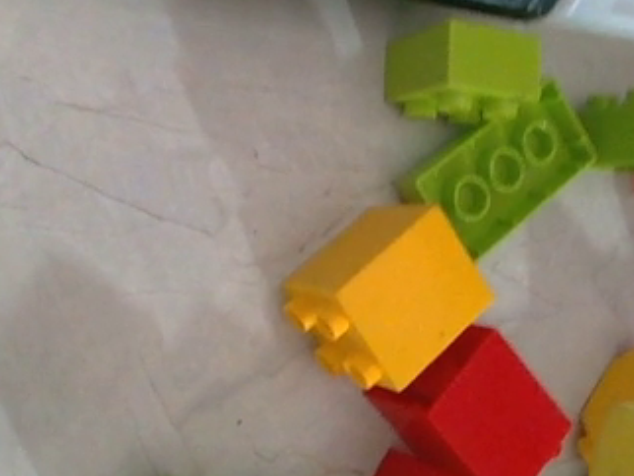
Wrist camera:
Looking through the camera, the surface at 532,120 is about 25.1 centimeters away.
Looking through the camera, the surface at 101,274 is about 19.8 centimeters away.
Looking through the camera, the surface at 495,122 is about 24.3 centimeters away.
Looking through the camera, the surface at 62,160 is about 19.3 centimeters away.
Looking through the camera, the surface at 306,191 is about 22.6 centimeters away.
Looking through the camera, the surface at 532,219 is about 26.6 centimeters away.
